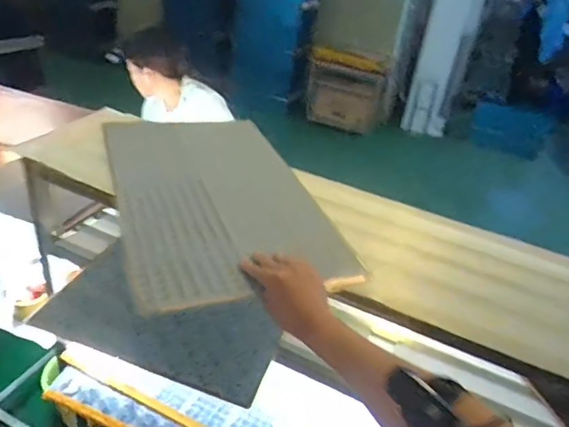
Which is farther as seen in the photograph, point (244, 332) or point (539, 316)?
point (244, 332)

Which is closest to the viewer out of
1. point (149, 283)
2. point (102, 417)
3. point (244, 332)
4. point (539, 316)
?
point (149, 283)

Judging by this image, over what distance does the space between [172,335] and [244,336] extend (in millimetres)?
131

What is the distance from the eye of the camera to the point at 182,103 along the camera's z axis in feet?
6.589

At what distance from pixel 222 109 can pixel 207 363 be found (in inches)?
56.38

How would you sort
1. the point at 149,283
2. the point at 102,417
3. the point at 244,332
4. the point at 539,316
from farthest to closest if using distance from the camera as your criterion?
1. the point at 102,417
2. the point at 244,332
3. the point at 539,316
4. the point at 149,283

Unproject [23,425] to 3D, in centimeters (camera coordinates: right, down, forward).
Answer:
(-96.4, 78.3, 176.4)

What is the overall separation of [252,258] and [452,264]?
1.124 ft

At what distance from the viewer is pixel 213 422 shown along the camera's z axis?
42.26 inches

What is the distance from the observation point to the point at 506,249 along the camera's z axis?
87.2cm

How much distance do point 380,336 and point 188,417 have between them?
1.547ft

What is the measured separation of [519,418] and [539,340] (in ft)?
0.676

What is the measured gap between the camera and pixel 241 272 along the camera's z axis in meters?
0.707

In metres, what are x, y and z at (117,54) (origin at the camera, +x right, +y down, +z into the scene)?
(-0.661, -0.629, 1.890)

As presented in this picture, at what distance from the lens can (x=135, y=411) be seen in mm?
1054

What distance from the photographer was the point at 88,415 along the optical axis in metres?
1.039

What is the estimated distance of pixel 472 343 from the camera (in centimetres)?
66.4

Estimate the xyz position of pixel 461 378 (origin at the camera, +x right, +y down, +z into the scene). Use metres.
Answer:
(0.326, 0.304, 0.879)

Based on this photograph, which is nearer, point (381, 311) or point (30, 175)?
point (381, 311)

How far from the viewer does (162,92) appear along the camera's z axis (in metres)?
2.023

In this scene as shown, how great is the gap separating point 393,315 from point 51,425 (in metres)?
1.626

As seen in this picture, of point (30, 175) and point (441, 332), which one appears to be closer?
point (441, 332)

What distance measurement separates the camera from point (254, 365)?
83.9 centimetres
